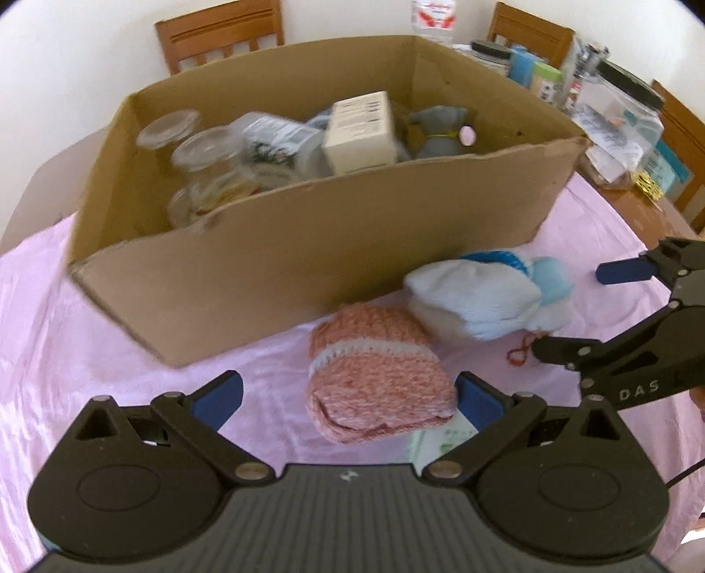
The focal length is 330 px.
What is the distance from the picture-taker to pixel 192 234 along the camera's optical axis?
0.345 ft

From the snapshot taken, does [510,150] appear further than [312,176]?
No

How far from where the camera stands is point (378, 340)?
140mm

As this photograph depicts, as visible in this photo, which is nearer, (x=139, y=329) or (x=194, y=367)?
(x=139, y=329)

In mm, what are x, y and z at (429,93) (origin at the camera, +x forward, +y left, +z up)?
(284, -83, 208)

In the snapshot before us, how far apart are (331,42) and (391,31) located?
3.303ft

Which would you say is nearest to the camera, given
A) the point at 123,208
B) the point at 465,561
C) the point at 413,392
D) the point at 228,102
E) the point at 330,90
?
the point at 465,561

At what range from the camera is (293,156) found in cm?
20.4

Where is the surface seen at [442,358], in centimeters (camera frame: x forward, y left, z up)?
(18.5, -5.5, -3.7)

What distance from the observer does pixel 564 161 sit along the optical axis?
0.513 feet

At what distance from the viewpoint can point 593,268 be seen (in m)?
0.222

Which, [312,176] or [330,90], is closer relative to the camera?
[312,176]

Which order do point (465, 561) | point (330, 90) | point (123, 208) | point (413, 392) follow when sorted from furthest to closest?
point (330, 90) → point (123, 208) → point (413, 392) → point (465, 561)

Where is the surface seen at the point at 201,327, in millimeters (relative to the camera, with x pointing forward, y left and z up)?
(156, 75, -16)

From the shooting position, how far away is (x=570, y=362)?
14.8cm

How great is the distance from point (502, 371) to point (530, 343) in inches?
1.20

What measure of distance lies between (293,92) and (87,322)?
27.2 centimetres

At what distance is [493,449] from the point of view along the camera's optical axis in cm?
6.4

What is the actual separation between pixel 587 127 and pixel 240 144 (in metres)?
0.394

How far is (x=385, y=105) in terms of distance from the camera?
0.201 metres

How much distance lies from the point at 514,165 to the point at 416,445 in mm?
147

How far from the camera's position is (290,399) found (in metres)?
0.174

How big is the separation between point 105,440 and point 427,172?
0.461 ft
